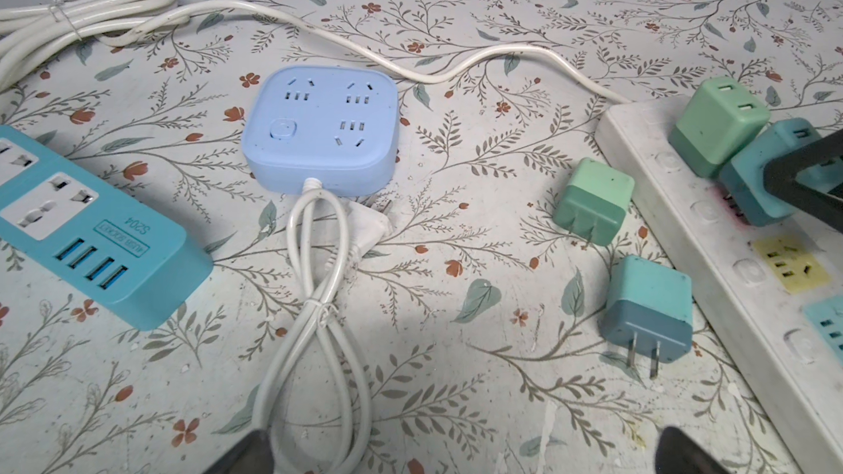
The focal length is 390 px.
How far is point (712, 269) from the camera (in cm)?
22.2
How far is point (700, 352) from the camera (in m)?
0.226
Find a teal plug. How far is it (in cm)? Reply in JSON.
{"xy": [647, 318], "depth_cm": 20.7}
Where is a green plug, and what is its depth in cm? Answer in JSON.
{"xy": [594, 203], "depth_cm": 24.6}
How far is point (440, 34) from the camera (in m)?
0.380
